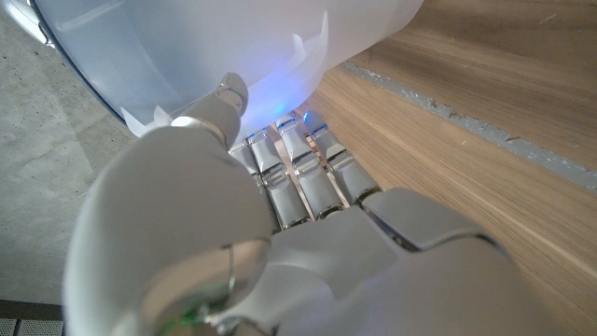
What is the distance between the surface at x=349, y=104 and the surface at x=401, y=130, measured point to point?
0.127 m.

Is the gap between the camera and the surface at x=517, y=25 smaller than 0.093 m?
No.

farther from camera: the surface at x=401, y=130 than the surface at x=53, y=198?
No.

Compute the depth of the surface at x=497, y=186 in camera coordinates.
0.252 m.

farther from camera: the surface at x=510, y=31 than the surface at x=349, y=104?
No.

